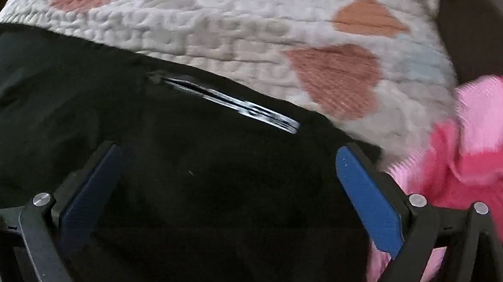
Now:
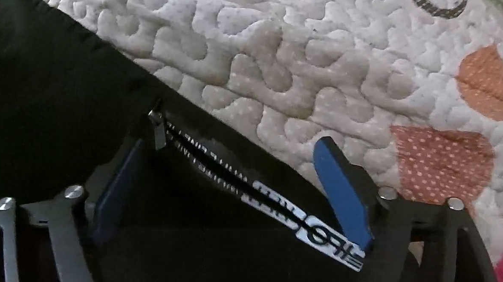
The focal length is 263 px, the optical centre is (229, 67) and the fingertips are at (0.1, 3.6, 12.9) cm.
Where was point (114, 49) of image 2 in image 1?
[119, 49]
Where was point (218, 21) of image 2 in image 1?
[175, 20]
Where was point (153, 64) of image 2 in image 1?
[144, 52]
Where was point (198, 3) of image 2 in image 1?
[163, 13]
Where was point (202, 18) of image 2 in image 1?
[166, 21]
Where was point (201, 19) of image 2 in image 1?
[166, 21]
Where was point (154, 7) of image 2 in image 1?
[139, 21]
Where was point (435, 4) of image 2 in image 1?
out of view
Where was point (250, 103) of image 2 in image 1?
[200, 59]
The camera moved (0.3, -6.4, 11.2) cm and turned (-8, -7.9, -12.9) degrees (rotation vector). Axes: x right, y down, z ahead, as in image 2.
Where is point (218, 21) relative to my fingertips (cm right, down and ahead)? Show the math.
Same point in image 1: (175, 20)
Lens distortion: small
Without the rotation = (175, 20) rotated by (8, 7.9, 12.9) degrees = (227, -25)
Disparity in y = -25 - 21 = -46 px
Pixels from centre = -25 - 67 = -92 px
Depth = (focal length * move down - pixels from centre * move ahead) / disparity = (263 * (-6.4) - (-92) * 11.2) / (-46) = (-1683.2 - (-1030.4)) / (-46) = -652.8 / (-46) = 14.2 cm
Right of the camera = (x - centre x) * depth / focal length = (218 - 229) * 14.2 / 263 = -0.6 cm
Down from the camera = (y - centre y) * depth / focal length = (21 - 67) * 14.2 / 263 = -2.5 cm
From the fingertips = (right, down, depth) - fingertips = (-0.6, -2.5, 14.2) - (0.1, 3.6, 12.9) = (-0.7, -6.1, 1.3) cm
If I closed now, would that point be between the fingertips? no
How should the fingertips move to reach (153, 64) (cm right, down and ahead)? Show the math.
Same point in image 1: (144, 52)
Lens distortion: small
Without the rotation = (144, 52) rotated by (8, 7.9, 12.9) degrees = (190, 1)
Disparity in y = 1 - 64 = -63 px
Pixels from centre = 1 - 67 = -66 px
Depth = (focal length * move down - pixels from centre * move ahead) / disparity = (263 * (-6.4) - (-66) * 11.2) / (-63) = (-1683.2 - (-739.2)) / (-63) = -944 / (-63) = 15.0 cm
Right of the camera = (x - centre x) * depth / focal length = (153 - 229) * 15.0 / 263 = -4.3 cm
Down from the camera = (y - centre y) * depth / focal length = (64 - 67) * 15.0 / 263 = -0.2 cm
From the fingertips = (right, down, depth) - fingertips = (-4.3, -0.2, 15.0) - (0.1, 3.6, 12.9) = (-4.4, -3.8, 2.1) cm
If I closed now, would that point be between the fingertips? no
